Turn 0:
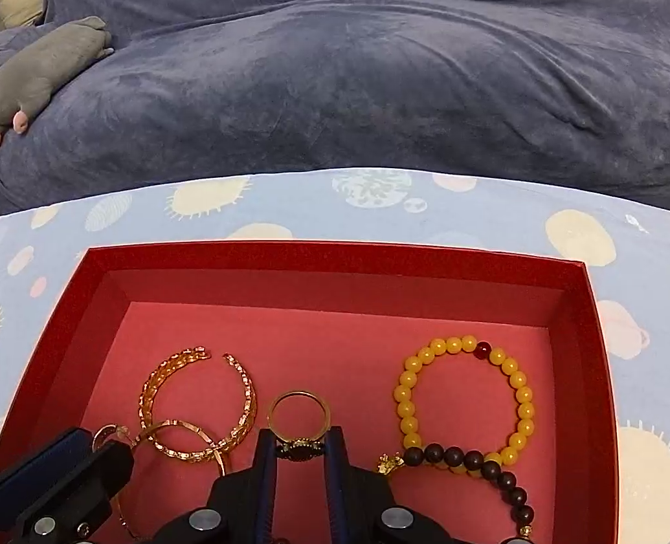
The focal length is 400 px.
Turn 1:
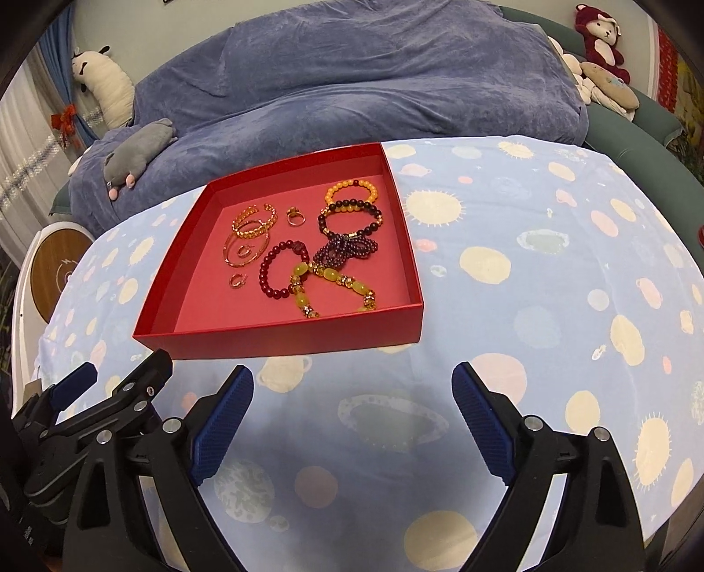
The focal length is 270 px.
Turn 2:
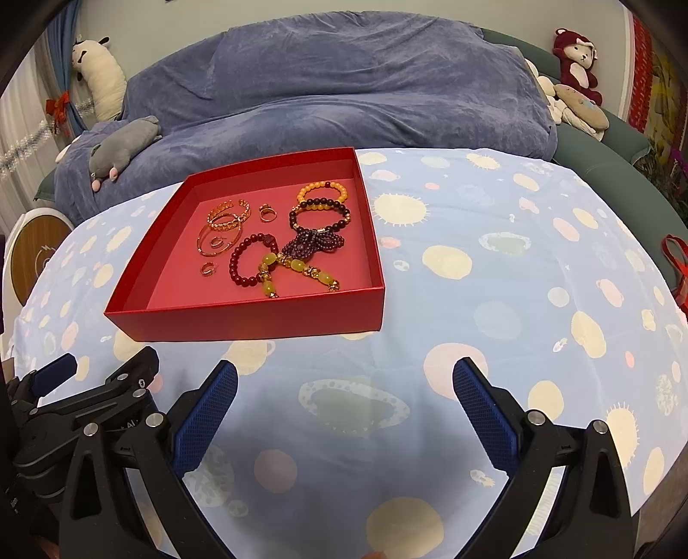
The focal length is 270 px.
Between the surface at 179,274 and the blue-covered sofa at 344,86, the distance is 1094 mm.
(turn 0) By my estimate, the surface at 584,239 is 212 mm from the camera.
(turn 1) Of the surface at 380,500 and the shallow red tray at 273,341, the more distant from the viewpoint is the shallow red tray at 273,341.
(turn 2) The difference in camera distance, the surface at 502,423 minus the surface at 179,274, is -191 mm.
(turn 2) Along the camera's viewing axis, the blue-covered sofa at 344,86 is 908 mm out.
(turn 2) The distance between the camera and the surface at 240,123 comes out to 788 mm.
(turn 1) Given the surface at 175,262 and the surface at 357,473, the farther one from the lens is the surface at 175,262.
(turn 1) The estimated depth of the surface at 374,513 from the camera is 129 mm.
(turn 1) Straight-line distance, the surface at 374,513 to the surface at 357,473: 31 mm.
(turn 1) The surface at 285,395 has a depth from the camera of 187 mm.
